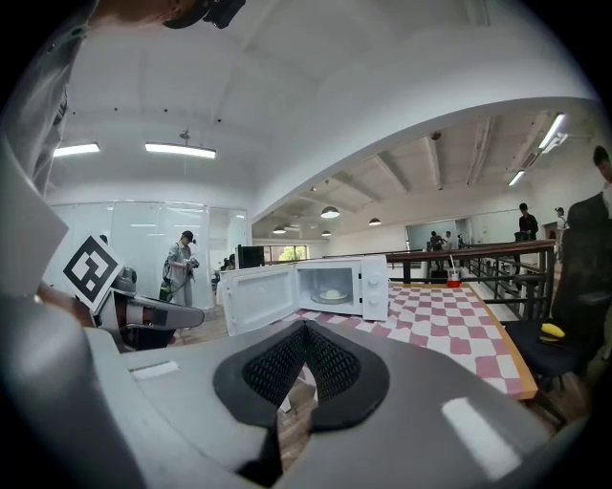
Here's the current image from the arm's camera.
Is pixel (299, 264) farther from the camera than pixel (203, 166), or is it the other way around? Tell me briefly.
Pixel (203, 166), I'd say.

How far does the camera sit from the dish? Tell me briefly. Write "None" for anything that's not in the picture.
Estimated at 72 centimetres.

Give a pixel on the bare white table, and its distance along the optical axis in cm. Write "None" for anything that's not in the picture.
None

